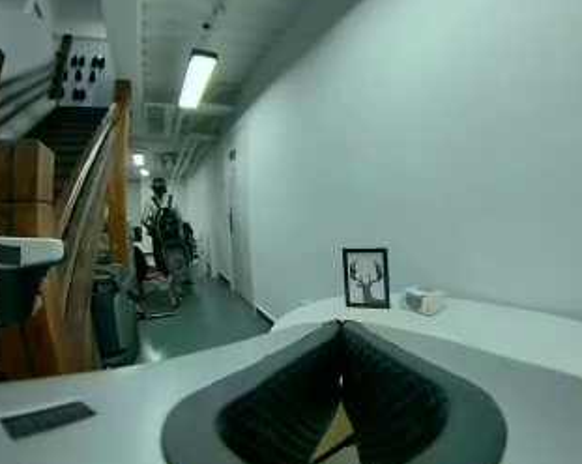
| pixel (481, 4) camera depth (m) | 0.62 |
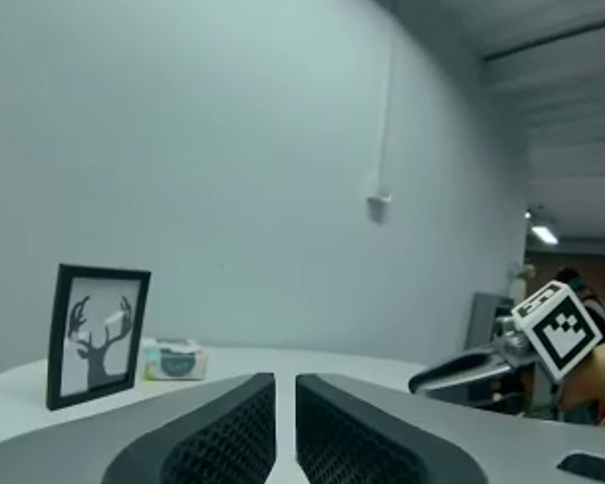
| pixel (201, 52) camera depth (m) | 0.70 |
